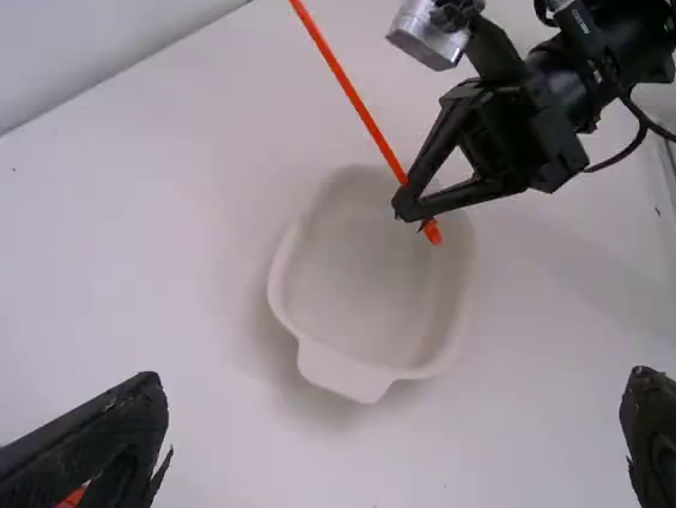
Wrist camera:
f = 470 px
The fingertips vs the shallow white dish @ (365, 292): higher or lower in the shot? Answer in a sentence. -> In the shot, the fingertips appear lower than the shallow white dish @ (365, 292).
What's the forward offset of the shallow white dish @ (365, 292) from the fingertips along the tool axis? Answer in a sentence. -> Looking down the gripper's axis, the fingertips are behind the shallow white dish @ (365, 292) by 25 centimeters.
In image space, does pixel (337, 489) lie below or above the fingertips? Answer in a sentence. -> In the picture, pixel (337, 489) is below the fingertips.
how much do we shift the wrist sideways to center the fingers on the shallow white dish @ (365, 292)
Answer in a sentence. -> The left/right gap between the gripper fingers and the shallow white dish @ (365, 292) measures 2 centimeters left.
